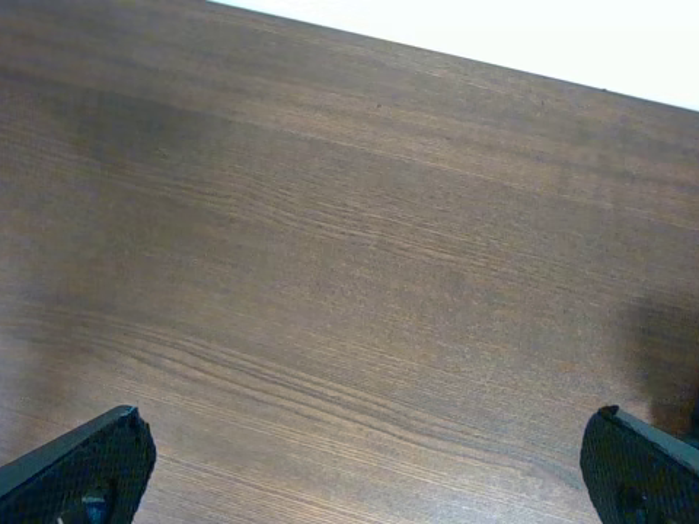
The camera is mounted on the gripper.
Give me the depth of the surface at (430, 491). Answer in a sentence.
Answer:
In camera coordinates, the surface at (430, 491) has a depth of 40.6 cm.
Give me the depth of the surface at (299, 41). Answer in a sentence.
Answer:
In camera coordinates, the surface at (299, 41) has a depth of 54.8 cm.
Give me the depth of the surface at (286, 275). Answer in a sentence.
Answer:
In camera coordinates, the surface at (286, 275) has a depth of 46.4 cm.
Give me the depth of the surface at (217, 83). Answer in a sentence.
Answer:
In camera coordinates, the surface at (217, 83) has a depth of 53.0 cm.
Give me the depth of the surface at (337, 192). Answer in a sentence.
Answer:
In camera coordinates, the surface at (337, 192) has a depth of 49.0 cm.
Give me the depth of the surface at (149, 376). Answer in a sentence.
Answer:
In camera coordinates, the surface at (149, 376) has a depth of 43.7 cm.
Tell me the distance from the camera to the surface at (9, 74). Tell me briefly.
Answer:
The surface at (9, 74) is at a depth of 53.6 cm.
